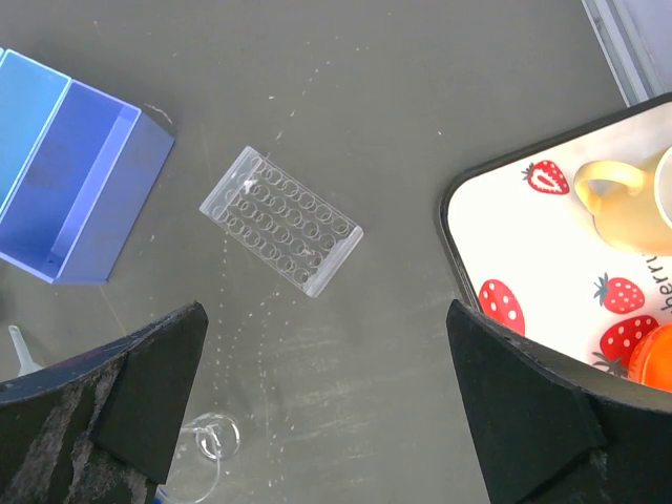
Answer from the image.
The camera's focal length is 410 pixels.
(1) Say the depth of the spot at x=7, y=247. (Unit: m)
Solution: ~0.366 m
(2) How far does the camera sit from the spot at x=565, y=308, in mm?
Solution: ~365 mm
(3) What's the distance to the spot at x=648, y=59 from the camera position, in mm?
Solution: ~391 mm
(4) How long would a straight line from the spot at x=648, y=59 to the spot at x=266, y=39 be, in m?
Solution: ~0.376 m
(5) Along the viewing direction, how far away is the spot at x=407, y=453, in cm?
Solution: ~36.9 cm
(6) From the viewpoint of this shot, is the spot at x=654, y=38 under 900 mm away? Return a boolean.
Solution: true
